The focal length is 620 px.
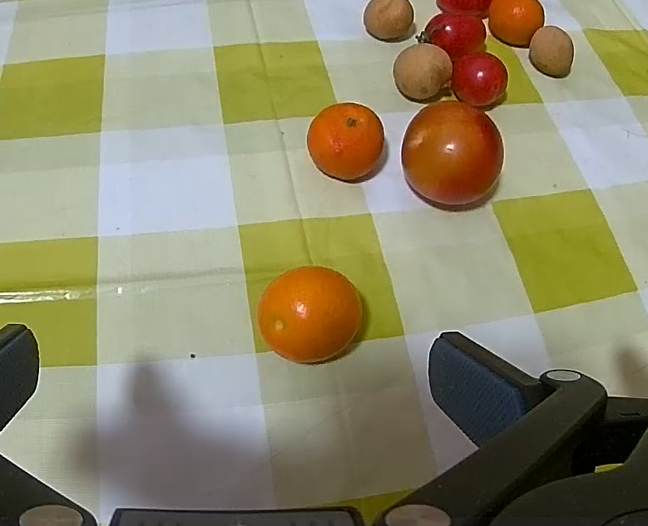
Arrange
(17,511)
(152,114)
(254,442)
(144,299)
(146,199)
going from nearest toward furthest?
(17,511), (254,442), (144,299), (146,199), (152,114)

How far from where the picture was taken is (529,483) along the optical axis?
76 mm

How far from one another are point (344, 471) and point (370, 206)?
0.112 meters

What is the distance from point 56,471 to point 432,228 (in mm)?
175

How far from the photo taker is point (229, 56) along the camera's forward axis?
303mm

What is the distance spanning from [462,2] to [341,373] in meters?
0.228

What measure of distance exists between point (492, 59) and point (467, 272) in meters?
0.114

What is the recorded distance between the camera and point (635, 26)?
14.04 inches

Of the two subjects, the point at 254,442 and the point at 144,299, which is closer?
the point at 254,442

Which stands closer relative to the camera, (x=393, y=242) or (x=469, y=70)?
(x=393, y=242)

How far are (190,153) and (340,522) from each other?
223mm

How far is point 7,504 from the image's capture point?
2.45 inches

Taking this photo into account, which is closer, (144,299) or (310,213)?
(144,299)

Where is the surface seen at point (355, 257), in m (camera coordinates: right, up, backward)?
(0.013, 0.002, -0.249)

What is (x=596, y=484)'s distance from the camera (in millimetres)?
69

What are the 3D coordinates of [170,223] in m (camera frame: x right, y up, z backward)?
(-0.062, 0.016, -0.246)

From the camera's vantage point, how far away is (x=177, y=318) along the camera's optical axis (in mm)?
224

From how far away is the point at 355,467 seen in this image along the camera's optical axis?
0.669 ft

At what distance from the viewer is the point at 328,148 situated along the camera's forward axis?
0.838 feet

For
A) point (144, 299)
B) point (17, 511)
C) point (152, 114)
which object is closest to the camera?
point (17, 511)

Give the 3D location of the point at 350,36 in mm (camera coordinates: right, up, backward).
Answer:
(16, 121, -321)

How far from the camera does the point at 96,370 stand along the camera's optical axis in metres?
0.209

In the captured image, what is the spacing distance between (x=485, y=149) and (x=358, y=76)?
9.0 centimetres
